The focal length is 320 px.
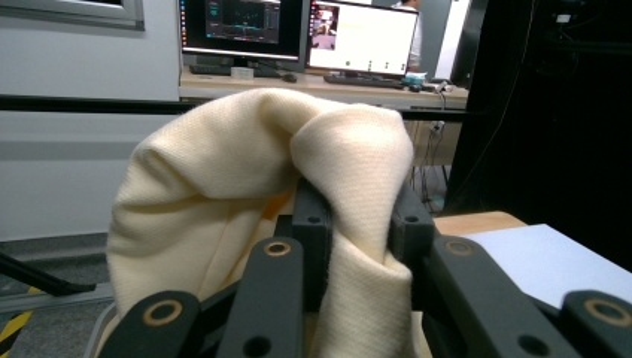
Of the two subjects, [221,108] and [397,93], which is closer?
[221,108]

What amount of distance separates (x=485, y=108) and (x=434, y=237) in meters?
1.610

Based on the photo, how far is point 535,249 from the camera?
610mm

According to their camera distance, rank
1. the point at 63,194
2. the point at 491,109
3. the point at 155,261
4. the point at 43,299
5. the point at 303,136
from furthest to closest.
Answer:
the point at 491,109 > the point at 63,194 > the point at 43,299 > the point at 155,261 > the point at 303,136

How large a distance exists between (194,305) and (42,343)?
1.332 m

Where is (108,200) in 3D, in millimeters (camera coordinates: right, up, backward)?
(-855, -93, -1327)

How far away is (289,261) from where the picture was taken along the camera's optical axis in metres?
0.067

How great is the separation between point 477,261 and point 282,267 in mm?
41

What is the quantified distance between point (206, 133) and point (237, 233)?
45mm

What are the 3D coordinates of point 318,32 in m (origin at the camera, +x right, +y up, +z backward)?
(0.018, 0.767, -1.689)

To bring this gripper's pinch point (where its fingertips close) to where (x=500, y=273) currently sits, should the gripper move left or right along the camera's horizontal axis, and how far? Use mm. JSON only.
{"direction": "right", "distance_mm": 26}

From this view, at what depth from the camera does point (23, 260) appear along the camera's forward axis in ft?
4.167

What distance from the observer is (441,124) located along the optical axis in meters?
1.745

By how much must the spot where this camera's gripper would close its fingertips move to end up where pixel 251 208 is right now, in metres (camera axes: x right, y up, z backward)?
(-0.036, -0.005, -0.015)

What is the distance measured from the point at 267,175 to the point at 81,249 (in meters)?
1.602

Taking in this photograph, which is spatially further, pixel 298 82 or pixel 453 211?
pixel 453 211

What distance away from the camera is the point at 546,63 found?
1392mm

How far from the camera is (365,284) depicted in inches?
2.95

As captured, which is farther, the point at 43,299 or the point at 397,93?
the point at 397,93

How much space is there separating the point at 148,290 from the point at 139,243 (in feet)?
0.056

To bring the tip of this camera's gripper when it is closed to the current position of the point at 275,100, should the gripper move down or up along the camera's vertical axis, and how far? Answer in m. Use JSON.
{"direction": "up", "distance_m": 0.030}

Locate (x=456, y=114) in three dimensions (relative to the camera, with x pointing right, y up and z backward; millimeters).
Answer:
(639, 289, -1447)

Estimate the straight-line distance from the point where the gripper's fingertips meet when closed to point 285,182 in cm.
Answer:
2.2

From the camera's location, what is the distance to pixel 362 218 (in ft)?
0.263

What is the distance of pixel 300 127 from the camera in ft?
0.310

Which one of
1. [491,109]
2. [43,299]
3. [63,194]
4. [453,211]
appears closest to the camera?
[43,299]

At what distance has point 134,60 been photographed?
3.770 feet
